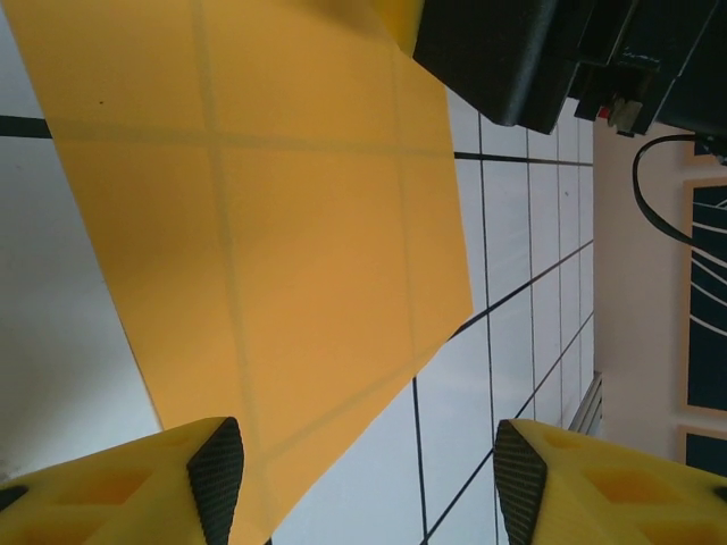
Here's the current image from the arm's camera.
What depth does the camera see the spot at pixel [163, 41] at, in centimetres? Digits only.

11.4

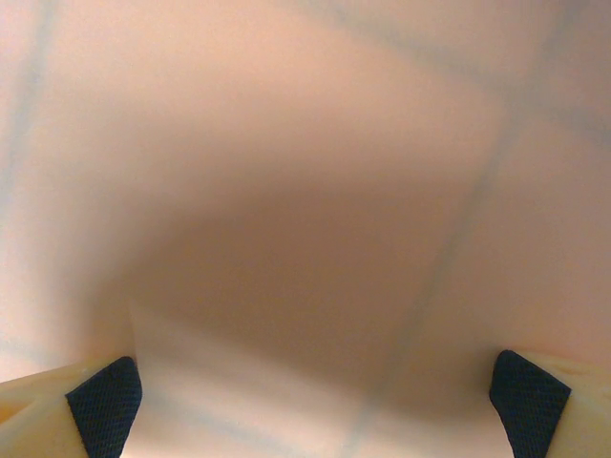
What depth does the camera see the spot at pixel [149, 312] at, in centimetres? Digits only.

9.0

